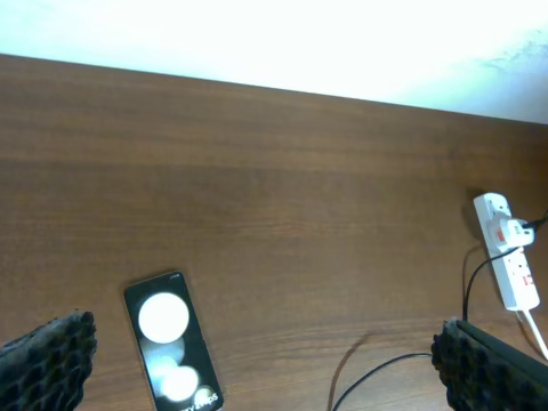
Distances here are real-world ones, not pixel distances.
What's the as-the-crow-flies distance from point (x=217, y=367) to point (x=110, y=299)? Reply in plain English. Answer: Roughly 14.8 cm.
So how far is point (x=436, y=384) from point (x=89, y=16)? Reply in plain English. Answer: Approximately 67.8 cm.
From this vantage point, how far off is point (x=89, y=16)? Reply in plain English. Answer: Approximately 44.6 cm.
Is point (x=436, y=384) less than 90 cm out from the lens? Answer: yes
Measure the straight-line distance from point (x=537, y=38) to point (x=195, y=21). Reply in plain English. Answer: Straight line: 53.6 cm.
